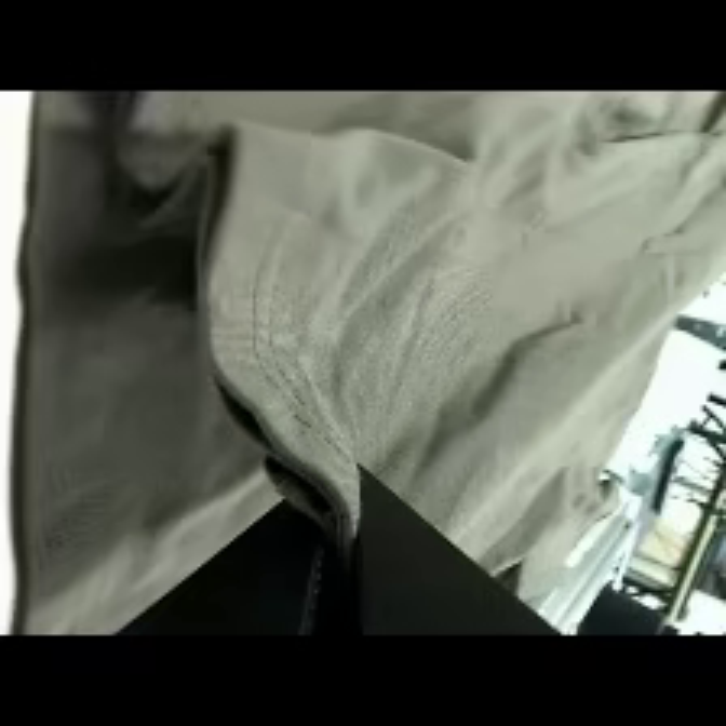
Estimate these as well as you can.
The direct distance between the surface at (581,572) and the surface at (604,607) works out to 5.4 centimetres.
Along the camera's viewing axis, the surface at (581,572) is 79.8 centimetres out.
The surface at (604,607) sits 81.6 centimetres from the camera.
